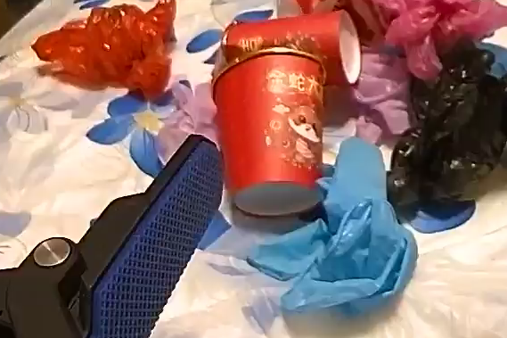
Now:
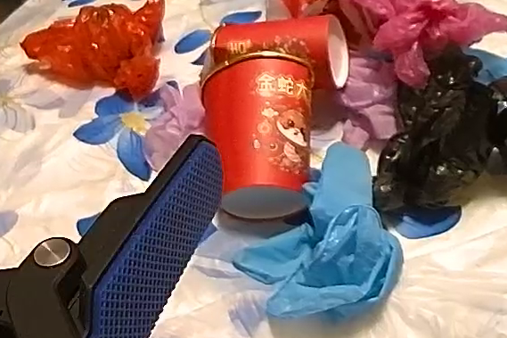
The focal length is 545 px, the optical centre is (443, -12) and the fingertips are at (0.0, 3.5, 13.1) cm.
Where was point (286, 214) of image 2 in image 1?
[300, 210]
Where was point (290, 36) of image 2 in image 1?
[301, 32]
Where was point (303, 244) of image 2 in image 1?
[317, 240]
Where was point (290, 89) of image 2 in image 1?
[301, 85]
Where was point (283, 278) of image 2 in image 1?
[297, 274]
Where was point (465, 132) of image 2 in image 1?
[478, 125]
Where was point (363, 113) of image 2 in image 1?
[376, 108]
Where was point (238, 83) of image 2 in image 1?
[249, 80]
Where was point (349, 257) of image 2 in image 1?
[364, 250]
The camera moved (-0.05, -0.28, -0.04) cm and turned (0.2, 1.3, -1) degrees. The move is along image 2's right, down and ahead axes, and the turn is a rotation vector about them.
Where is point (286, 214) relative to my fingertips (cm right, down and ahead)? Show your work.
Match in image 1: (300, 210)
Lens distortion: too large to triangulate
Depth ≈ 29.4 cm
Right of the camera ≈ -9.3 cm
Down from the camera ≈ 13.4 cm
Offset = (right, down, depth) - fingertips = (-9.3, 13.4, 29.4) - (0.0, 3.5, 13.1) = (-9.3, 9.9, 16.3) cm
Would the fingertips close on that exact spot? no
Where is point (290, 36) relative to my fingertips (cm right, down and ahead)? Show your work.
Match in image 1: (301, 32)
Lens distortion: small
Without the rotation = (301, 32) rotated by (-0.2, -1.3, 1) degrees = (287, 32)
Disparity in y = 32 - 36 = -4 px, too small to triangulate
Depth ≈ 36.6 cm
Right of the camera ≈ -10.6 cm
Down from the camera ≈ 3.3 cm
Offset = (right, down, depth) - fingertips = (-10.6, 3.3, 36.6) - (0.0, 3.5, 13.1) = (-10.6, -0.2, 23.5) cm
Would the fingertips close on that exact spot? no
